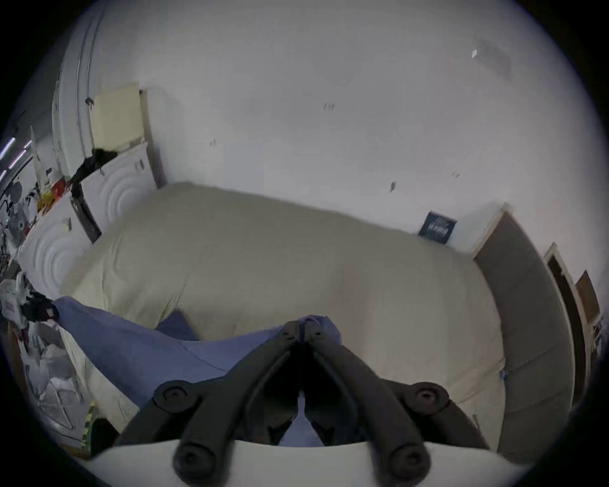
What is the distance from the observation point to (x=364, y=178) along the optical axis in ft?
2.487

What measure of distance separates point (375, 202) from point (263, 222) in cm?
53.2

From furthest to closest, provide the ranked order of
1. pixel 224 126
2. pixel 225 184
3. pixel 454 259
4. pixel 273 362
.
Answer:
pixel 225 184
pixel 224 126
pixel 454 259
pixel 273 362

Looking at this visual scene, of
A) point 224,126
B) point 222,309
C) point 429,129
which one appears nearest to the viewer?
point 222,309

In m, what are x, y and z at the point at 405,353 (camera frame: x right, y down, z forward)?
(0.275, 0.297, 0.381)

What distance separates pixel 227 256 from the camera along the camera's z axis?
0.599 meters

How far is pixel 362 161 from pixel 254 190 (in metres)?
0.607

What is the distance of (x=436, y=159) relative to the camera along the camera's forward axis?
0.582 metres

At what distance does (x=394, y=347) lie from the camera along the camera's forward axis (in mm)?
396

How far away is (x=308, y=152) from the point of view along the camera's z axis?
2.489ft

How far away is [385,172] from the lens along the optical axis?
2.321ft

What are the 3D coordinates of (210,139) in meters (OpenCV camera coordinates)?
(-0.550, -0.606, 0.845)

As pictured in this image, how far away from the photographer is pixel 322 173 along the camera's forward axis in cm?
80.4

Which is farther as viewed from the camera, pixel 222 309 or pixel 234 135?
pixel 234 135

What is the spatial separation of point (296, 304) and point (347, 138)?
67.7cm

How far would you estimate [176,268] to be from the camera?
0.532 metres

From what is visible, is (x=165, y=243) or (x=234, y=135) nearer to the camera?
(x=165, y=243)

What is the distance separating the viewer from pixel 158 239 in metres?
0.627

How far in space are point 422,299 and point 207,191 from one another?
1208mm

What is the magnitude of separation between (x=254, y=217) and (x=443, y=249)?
0.918 m

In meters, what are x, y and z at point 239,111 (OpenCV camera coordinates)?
(-0.326, -0.659, 0.701)

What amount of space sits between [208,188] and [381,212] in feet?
3.313

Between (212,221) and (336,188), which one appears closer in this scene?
(212,221)
